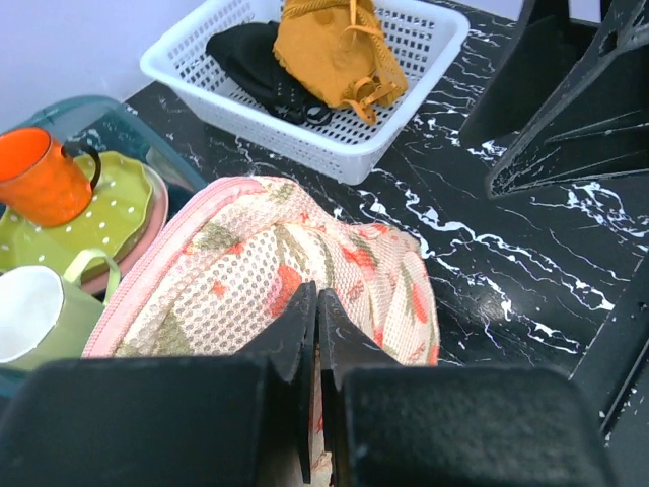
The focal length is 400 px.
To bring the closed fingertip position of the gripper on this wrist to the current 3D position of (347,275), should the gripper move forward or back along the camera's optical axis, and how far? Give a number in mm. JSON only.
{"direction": "forward", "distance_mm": 19}

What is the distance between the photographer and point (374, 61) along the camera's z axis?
0.522 meters

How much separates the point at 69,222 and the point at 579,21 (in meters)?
0.534

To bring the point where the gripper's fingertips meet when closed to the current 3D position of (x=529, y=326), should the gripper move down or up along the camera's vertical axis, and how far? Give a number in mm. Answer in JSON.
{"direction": "down", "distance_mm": 57}

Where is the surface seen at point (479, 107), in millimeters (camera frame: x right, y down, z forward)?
(99, -91, 255)

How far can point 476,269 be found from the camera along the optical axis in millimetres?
417

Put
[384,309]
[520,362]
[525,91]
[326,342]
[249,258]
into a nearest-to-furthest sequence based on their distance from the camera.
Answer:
[326,342] → [249,258] → [384,309] → [525,91] → [520,362]

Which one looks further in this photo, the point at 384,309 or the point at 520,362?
the point at 520,362

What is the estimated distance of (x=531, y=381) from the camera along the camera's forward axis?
1.32 inches

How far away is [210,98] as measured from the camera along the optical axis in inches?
17.32

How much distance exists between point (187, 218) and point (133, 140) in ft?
1.466

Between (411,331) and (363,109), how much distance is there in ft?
1.205

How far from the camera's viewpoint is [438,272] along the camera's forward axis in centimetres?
42.0

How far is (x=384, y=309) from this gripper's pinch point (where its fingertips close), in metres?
0.081

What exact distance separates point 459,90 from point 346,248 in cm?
47.1

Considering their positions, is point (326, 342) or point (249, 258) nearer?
point (326, 342)

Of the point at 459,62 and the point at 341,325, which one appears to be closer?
the point at 341,325

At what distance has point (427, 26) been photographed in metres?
0.497

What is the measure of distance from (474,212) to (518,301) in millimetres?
113

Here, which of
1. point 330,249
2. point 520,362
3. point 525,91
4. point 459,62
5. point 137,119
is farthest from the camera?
point 459,62

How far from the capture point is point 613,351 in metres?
0.365

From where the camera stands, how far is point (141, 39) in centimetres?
59.5

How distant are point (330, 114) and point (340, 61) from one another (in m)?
0.070

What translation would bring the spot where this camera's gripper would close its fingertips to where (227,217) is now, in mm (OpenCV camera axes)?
(-33, -30, -9)

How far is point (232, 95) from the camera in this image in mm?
590

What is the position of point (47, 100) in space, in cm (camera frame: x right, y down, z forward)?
(-39.0, -20.4, 54.6)

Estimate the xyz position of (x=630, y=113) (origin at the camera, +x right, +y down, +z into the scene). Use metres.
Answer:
(0.136, -0.060, 0.175)
